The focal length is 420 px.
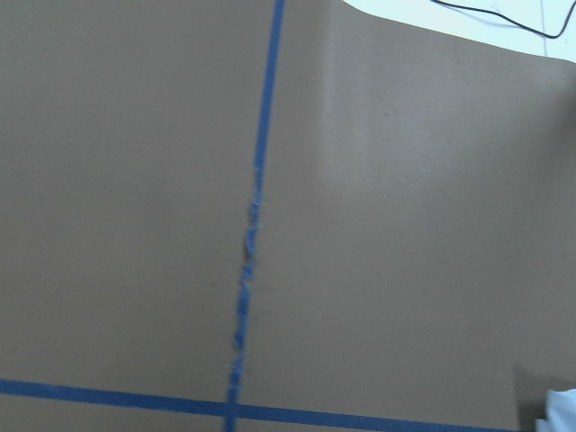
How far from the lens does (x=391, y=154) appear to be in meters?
0.412

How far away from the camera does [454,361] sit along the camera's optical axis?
0.367 m

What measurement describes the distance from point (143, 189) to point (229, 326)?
138mm

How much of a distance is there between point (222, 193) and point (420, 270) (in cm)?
19.3

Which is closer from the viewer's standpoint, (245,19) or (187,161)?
(187,161)

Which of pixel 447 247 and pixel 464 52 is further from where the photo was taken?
pixel 464 52

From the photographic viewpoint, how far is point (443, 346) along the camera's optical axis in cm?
36.9

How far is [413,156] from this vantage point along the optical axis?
16.37 inches

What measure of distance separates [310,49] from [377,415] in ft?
1.145

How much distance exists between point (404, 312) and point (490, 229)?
0.412 ft

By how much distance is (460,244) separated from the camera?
39.9 cm

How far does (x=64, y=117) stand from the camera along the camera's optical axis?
0.364m

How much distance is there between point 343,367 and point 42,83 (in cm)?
35.9

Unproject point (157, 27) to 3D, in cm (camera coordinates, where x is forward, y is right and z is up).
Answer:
(40.3, -12.6, 18.4)

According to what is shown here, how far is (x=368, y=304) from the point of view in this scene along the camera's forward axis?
36.8 cm

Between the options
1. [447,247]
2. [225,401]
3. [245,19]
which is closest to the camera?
[225,401]

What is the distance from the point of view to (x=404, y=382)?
1.166ft

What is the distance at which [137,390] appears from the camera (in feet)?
1.048

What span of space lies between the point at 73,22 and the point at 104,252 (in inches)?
8.69

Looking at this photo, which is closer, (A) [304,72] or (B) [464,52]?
(A) [304,72]

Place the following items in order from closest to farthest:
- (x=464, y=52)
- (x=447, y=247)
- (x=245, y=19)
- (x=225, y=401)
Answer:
(x=225, y=401) → (x=447, y=247) → (x=245, y=19) → (x=464, y=52)

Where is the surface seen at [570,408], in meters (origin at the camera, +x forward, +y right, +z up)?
(0.368, 0.250, -0.168)

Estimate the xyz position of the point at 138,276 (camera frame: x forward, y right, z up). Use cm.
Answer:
(34.1, -12.2, -4.7)
